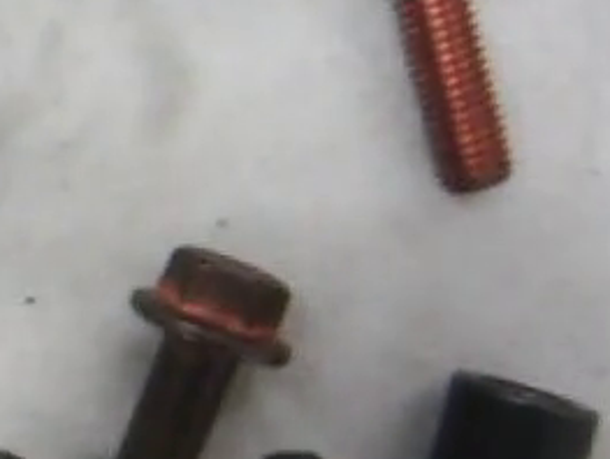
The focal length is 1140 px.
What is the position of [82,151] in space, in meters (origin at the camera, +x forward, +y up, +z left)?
(0.145, 0.010, 0.029)

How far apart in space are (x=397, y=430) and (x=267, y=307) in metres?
0.030

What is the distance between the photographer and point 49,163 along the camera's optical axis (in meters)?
0.144

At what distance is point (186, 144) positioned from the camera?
148mm

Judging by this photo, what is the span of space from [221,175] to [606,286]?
0.179 ft

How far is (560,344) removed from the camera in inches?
6.31

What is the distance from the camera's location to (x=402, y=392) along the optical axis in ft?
0.511

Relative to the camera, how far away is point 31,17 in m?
0.142

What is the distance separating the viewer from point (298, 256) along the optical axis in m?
0.152

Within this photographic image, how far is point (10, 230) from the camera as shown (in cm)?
14.3

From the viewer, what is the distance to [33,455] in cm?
14.5

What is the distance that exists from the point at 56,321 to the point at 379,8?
0.059m

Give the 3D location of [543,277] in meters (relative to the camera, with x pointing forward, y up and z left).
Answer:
(0.159, -0.006, -0.032)

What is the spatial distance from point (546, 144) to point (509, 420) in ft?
0.127

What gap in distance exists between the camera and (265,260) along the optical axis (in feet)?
0.494

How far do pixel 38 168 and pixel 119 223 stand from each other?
0.013 meters

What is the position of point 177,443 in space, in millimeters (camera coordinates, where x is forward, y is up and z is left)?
(138, -26, 15)
